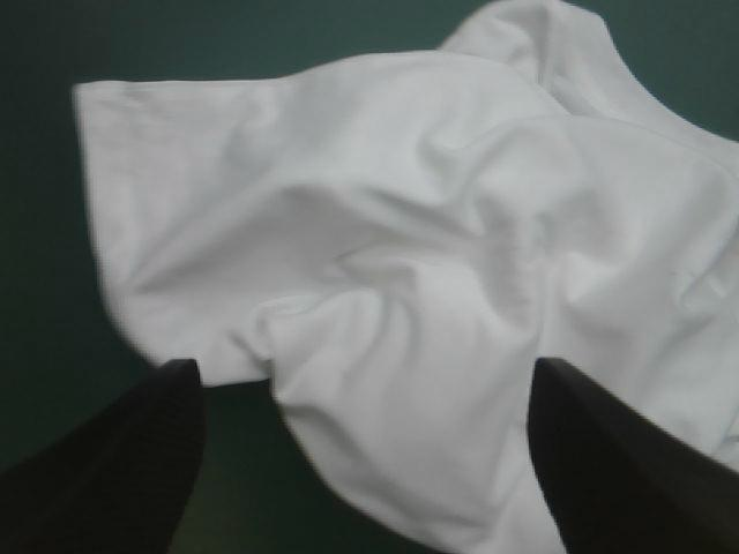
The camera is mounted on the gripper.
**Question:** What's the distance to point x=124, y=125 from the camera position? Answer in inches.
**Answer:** 11.0 inches.

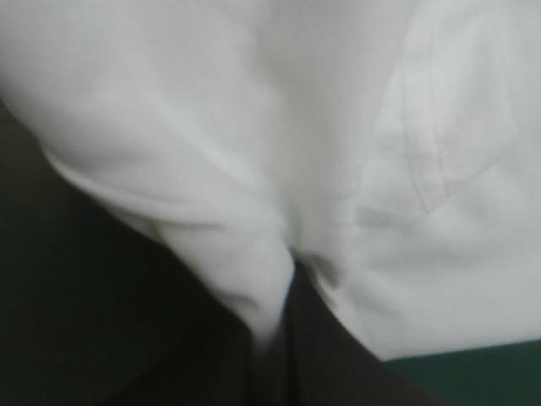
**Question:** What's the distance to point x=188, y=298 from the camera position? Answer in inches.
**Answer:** 4.6 inches.

